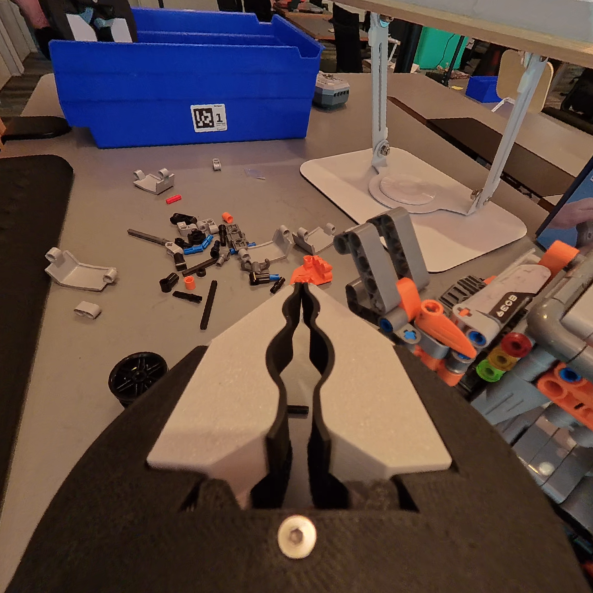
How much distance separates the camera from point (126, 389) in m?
0.17

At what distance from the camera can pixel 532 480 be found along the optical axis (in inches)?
2.30

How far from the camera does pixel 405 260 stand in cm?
11.6

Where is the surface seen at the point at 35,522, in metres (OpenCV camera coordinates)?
(-0.120, 0.105, 0.142)

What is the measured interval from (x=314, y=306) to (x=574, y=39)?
0.22 meters

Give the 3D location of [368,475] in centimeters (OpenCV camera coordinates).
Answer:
(1.5, 3.8, 6.4)

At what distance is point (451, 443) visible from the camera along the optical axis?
65mm

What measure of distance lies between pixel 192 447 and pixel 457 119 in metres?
0.68

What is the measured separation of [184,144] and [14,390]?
35.0cm

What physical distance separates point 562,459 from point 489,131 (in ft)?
1.86

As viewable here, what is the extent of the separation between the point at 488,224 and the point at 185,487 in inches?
14.68

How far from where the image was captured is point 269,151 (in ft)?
1.42

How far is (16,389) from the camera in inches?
7.03

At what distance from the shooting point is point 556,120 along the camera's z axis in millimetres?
2033

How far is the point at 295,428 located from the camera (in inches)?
7.08

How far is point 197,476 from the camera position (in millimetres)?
60

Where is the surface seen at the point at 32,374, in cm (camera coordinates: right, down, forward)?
(-15.9, 4.9, 19.3)

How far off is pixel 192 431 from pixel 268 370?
0.02 m
